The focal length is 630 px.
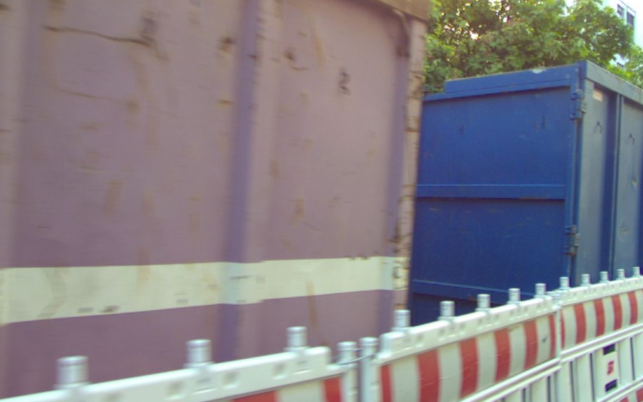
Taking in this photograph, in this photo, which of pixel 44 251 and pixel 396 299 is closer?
pixel 44 251

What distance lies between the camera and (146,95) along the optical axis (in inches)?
74.7

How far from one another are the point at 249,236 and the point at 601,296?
3.36 m

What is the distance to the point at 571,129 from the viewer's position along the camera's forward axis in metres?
4.71

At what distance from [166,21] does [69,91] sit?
1.22 feet

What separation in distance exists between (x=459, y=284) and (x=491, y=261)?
11.7 inches

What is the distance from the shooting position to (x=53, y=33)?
1670 mm

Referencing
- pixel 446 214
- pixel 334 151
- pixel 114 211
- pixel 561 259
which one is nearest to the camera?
pixel 114 211

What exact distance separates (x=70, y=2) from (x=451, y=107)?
398 centimetres

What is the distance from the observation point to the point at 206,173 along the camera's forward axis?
224 cm

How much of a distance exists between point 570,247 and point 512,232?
16.0 inches

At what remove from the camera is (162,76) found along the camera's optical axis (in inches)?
76.9

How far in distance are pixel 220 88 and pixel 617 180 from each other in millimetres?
3962

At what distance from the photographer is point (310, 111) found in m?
2.61

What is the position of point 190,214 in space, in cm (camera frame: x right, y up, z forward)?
(-47, -4, 220)

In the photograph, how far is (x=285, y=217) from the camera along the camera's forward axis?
2.56 m

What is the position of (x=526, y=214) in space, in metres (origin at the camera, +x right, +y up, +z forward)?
(1.45, -0.10, 4.87)

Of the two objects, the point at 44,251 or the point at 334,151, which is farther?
the point at 334,151

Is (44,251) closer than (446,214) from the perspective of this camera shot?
Yes

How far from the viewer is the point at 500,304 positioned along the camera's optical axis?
498 cm

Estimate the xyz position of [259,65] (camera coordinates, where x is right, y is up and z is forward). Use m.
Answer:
(-0.23, 0.48, 2.34)

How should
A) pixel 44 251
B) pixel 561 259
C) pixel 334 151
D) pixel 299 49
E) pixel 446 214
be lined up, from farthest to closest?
pixel 446 214
pixel 561 259
pixel 334 151
pixel 299 49
pixel 44 251

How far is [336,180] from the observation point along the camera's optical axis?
2.79 meters
